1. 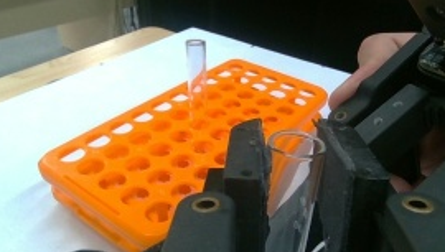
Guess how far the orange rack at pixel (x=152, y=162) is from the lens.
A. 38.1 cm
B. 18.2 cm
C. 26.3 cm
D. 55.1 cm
C.
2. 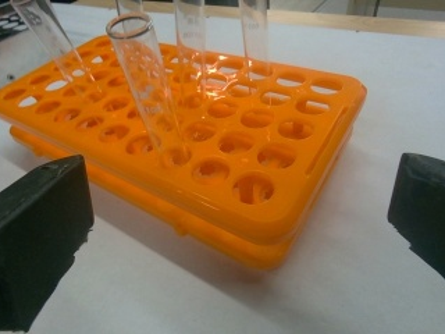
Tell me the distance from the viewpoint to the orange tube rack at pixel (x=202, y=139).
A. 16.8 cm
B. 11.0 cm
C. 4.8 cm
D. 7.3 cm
A.
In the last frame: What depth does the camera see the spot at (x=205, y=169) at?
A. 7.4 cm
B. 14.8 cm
B.
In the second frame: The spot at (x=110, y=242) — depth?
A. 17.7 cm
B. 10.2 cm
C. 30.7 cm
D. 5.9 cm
A.
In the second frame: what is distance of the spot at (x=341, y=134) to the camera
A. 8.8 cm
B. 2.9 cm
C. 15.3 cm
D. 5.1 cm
C.
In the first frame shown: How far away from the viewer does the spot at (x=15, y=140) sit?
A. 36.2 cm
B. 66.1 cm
A.
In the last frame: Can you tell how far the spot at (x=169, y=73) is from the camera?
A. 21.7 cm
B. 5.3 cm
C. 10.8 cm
A.
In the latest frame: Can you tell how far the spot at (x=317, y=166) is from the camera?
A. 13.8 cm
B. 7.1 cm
A.
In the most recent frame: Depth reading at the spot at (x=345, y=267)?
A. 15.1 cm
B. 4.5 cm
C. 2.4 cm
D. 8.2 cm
A.
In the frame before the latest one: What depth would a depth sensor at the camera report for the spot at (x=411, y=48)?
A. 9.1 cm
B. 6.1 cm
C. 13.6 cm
C.
